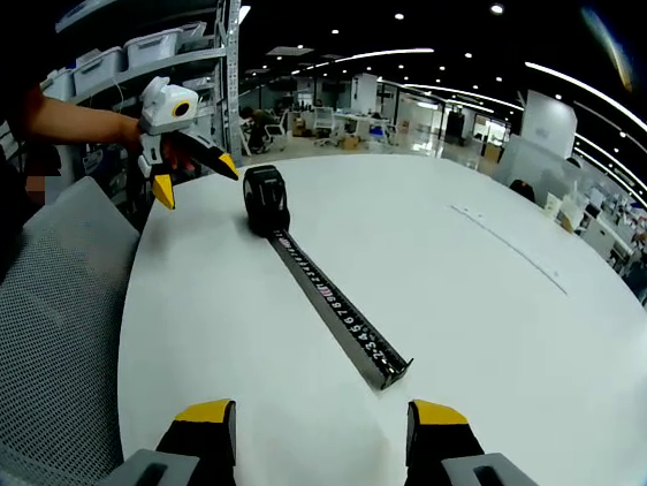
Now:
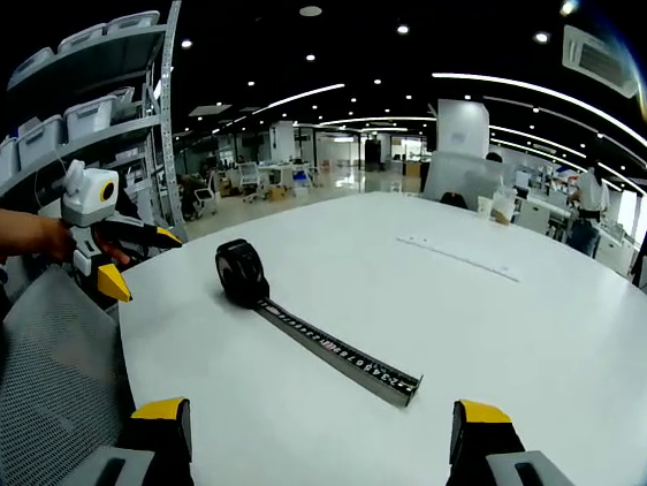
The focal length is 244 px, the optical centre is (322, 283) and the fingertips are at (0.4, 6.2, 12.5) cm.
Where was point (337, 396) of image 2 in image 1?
[311, 351]
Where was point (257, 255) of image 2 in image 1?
[283, 183]
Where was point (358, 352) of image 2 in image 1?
[352, 308]
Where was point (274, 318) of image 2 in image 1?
[283, 251]
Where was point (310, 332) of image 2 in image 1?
[312, 272]
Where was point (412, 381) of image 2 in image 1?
[398, 362]
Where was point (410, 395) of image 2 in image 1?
[388, 379]
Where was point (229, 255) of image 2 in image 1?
[253, 178]
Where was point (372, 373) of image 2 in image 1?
[357, 337]
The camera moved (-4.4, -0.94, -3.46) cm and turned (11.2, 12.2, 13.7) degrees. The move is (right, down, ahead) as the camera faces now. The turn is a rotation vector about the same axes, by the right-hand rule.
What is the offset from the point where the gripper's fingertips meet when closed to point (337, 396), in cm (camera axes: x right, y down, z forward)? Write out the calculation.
In image 1: (311, 351)
Lens distortion: small
Without the rotation = (311, 351) rotated by (-11.2, -12.2, -13.7) degrees = (280, 416)
Parallax in x = 280 − 337 = -57 px
Pixels from centre = 280 − 322 = -42 px
Depth = (focal length × move right − pixels from centre × move ahead) ÷ parallax = (244 × (-4.4) − (-42) × (-3.46)) ÷ (-57) = (-1073.6 − 145.32) ÷ (-57) = -1218.92 ÷ (-57) = 21.4 cm
Right of the camera ≈ 1.5 cm
Down from the camera ≈ 10.8 cm
From the fingertips = (right, down, depth) − fingertips = (1.5, 10.8, 21.4) − (0.4, 6.2, 12.5) = (1.1, 4.6, 8.9) cm
Between the fingers? no
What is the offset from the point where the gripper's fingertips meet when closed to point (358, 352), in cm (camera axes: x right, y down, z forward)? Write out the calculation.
In image 1: (352, 308)
Lens distortion: small
Without the rotation = (352, 308) rotated by (-11.2, -12.2, -13.7) degrees = (311, 355)
Parallax in x = 311 − 358 = -47 px
Pixels from centre = 311 − 322 = -11 px
Depth = (focal length × move right − pixels from centre × move ahead) ÷ parallax = (244 × (-4.4) − (-11) × (-3.46)) ÷ (-47) = (-1073.6 − 38.06) ÷ (-47) = -1111.66 ÷ (-47) = 23.7 cm
Right of the camera ≈ 3.6 cm
Down from the camera ≈ 7.0 cm
From the fingertips = (right, down, depth) − fingertips = (3.6, 7.0, 23.7) − (0.4, 6.2, 12.5) = (3.2, 0.8, 11.2) cm
Between the fingers? no
